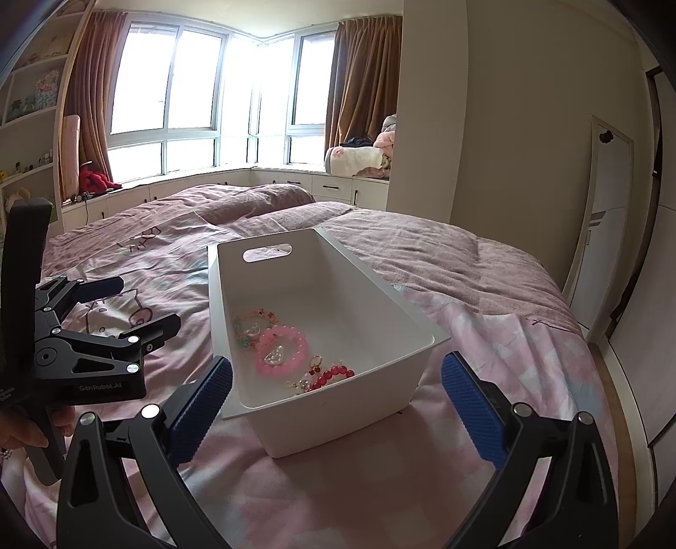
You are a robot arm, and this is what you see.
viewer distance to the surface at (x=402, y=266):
535 mm
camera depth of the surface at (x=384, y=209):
1782 mm
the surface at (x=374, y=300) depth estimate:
281 mm
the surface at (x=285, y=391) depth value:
260 mm
